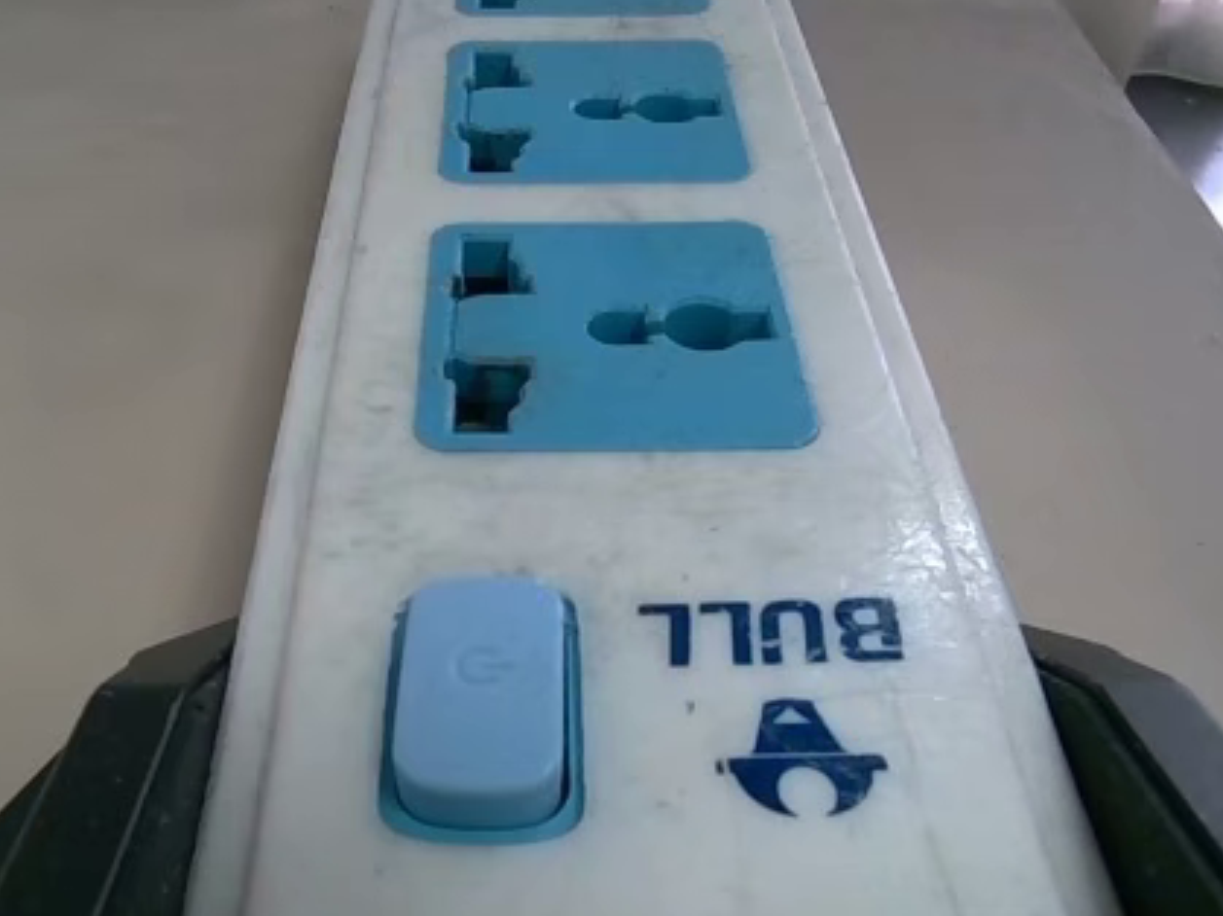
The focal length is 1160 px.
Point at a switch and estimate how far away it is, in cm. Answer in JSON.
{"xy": [480, 704], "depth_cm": 7.3}
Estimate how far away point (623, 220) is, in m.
0.116
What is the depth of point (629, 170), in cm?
12.2
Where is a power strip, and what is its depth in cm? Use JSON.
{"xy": [643, 812], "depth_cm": 7.1}
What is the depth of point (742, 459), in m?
0.092
